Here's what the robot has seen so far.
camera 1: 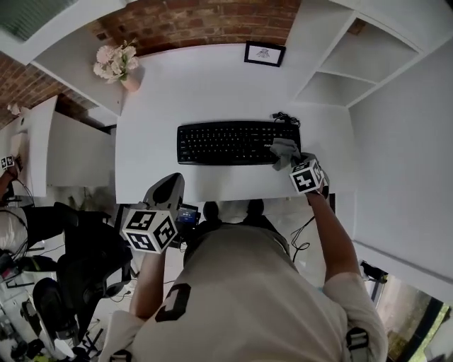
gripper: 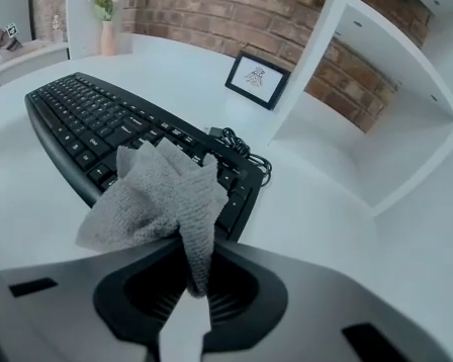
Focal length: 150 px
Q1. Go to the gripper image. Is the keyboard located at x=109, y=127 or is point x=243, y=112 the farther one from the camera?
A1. point x=243, y=112

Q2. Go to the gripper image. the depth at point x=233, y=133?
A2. approximately 22.1 centimetres

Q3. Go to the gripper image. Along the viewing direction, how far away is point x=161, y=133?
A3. approximately 16.7 centimetres

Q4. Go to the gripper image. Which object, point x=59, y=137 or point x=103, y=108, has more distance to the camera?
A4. point x=103, y=108

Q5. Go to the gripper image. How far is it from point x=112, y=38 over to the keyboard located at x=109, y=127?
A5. approximately 53.8 centimetres

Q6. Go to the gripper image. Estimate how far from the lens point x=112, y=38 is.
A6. approximately 31.5 centimetres

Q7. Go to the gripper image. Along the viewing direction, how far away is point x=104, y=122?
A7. approximately 14.8 centimetres

